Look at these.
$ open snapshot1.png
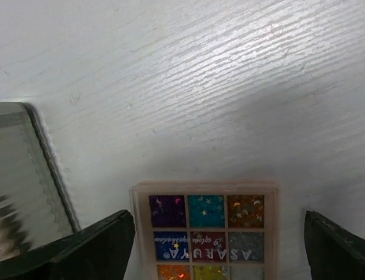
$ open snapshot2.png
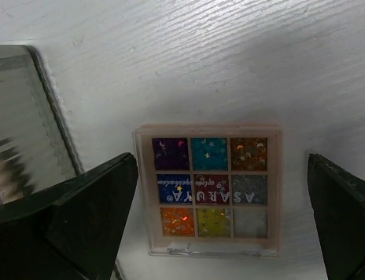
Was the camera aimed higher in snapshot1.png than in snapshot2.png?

Yes

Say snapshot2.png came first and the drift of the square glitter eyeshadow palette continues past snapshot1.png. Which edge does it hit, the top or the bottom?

The bottom

